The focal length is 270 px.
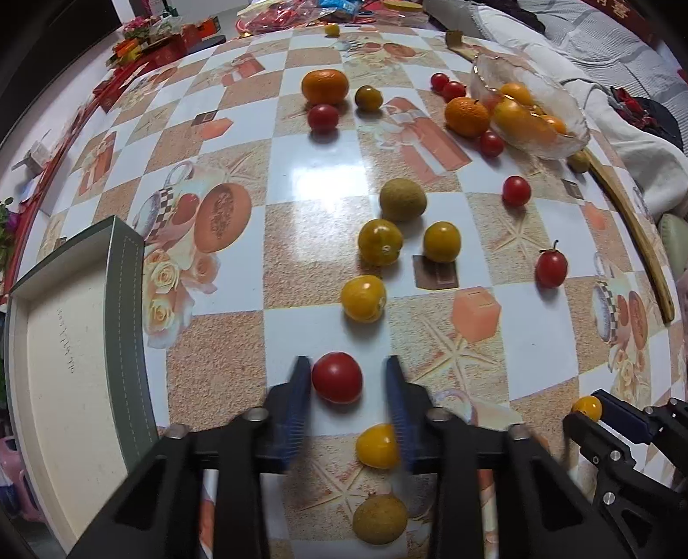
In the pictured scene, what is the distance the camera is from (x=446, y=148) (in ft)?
0.574

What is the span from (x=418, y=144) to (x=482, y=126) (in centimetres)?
5.6

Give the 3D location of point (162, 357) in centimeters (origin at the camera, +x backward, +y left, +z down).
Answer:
(-12.8, 10.8, 4.4)

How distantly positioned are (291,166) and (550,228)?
192mm

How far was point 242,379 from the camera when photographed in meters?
0.124

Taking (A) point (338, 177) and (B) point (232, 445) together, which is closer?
(B) point (232, 445)

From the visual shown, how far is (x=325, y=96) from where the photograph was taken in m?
0.178

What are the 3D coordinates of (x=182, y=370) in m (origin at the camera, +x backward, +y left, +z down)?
(-0.126, 0.091, 0.050)

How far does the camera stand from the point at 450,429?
2.61 inches

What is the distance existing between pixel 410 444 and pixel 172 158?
0.259 m

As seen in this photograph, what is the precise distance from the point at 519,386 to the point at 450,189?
0.129m

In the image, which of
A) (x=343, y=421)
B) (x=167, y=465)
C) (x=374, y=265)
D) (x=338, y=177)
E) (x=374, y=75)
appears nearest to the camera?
(x=167, y=465)

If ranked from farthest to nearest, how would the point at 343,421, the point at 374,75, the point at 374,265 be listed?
the point at 374,75 > the point at 374,265 > the point at 343,421

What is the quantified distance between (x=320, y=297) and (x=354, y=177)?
8.2 centimetres

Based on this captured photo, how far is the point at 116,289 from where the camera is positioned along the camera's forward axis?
4.46 inches

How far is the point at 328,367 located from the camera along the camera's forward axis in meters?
0.110

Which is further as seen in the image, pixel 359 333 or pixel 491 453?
pixel 359 333

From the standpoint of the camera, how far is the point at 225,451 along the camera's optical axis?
0.057 m

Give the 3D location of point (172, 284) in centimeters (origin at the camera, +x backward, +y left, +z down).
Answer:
(-14.3, 10.7, 0.2)

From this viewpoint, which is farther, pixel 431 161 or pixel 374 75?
pixel 374 75

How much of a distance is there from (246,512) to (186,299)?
0.130 m

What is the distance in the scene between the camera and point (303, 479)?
10.6 centimetres

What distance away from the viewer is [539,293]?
0.136 m
